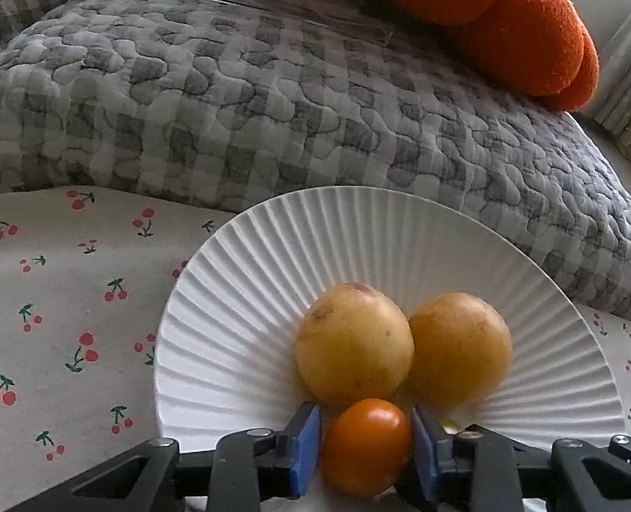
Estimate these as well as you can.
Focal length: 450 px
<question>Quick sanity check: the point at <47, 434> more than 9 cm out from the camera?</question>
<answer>Yes</answer>
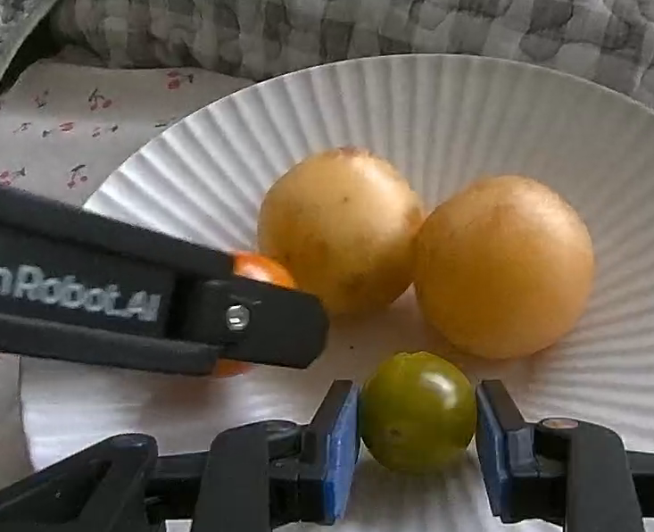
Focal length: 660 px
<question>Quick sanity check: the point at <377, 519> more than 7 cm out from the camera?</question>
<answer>Yes</answer>
